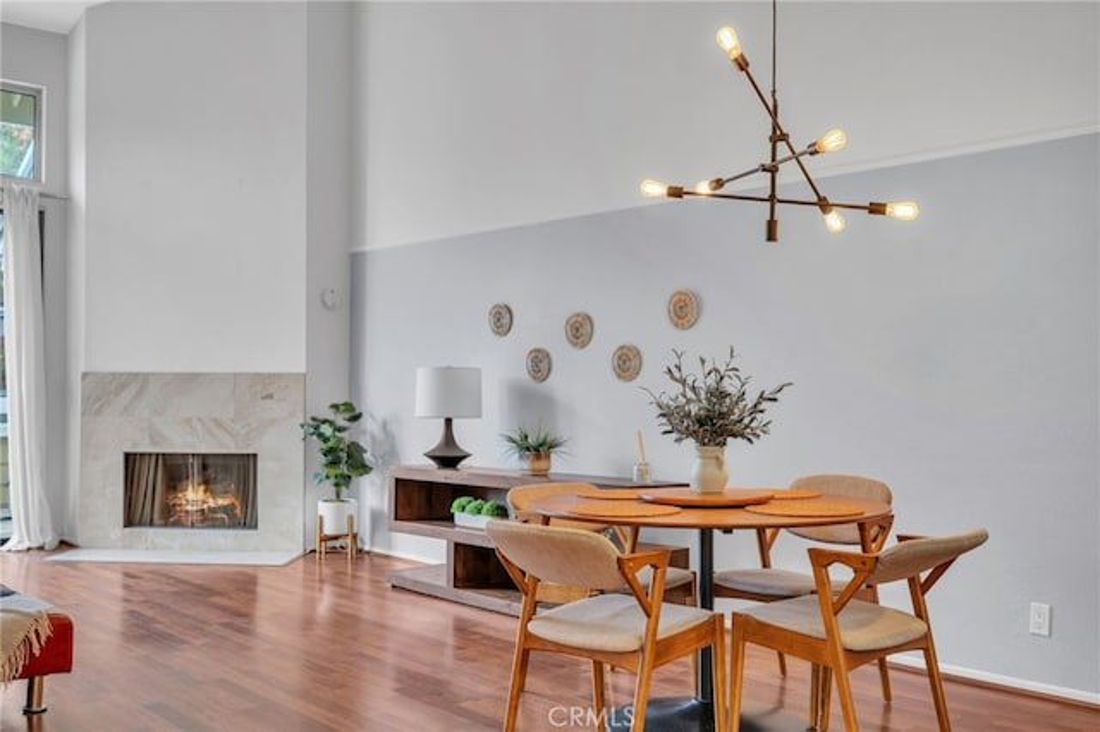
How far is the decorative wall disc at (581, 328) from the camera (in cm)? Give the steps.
Endpoints: (579, 312), (579, 349)
Real size: about 21.2 cm
Size in the image = 349 - 312 = 37 px
Focal length: about 1000 px
Distance = focal length * real size / size in the image = 1000 * 21.2 / 37 = 573.0 cm
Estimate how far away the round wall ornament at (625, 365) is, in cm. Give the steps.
Endpoints: (626, 344), (626, 382)
Real size: about 20.7 cm
Size in the image = 382 - 344 = 38 px
Distance = focal length * real size / size in the image = 1000 * 20.7 / 38 = 544.7 cm
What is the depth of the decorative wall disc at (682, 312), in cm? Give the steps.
Endpoints: (684, 289), (684, 330)
Real size: about 21.0 cm
Size in the image = 330 - 289 = 41 px
Distance = focal length * real size / size in the image = 1000 * 21.0 / 41 = 512.2 cm
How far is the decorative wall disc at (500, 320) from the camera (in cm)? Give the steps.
Endpoints: (500, 302), (500, 337)
Real size: about 21.7 cm
Size in the image = 337 - 302 = 35 px
Distance = focal length * real size / size in the image = 1000 * 21.7 / 35 = 620.0 cm
